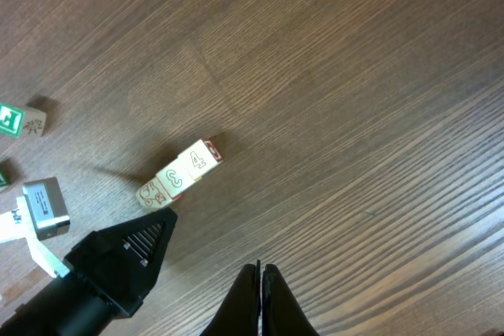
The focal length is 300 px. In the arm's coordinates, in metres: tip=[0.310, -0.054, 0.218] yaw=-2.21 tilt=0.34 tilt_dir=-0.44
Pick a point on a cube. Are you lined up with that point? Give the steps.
Cube: at (19, 120)
Where the gripper would land: (276, 179)
Error right in the image ≈ -0.266 m
Error up in the image ≈ 0.060 m
Image right, in the arm's axes = (cos(yaw), sin(yaw)) = (cos(-2.21), sin(-2.21)) = (-0.597, -0.803)
Image up, in the arm's axes = (-sin(yaw), cos(yaw)) = (0.803, -0.597)
Move = error right × image right + error up × image up = -0.266 × (-0.597, -0.803) + 0.060 × (0.803, -0.597) = (0.207, 0.178) m
Goal = tip + move = (0.310, -0.054) + (0.207, 0.178) = (0.517, 0.124) m
Length of the move = √(0.207² + 0.178²) = 0.273 m
Lined up (within 0.02 m)? 0.273 ≥ 0.02, so no
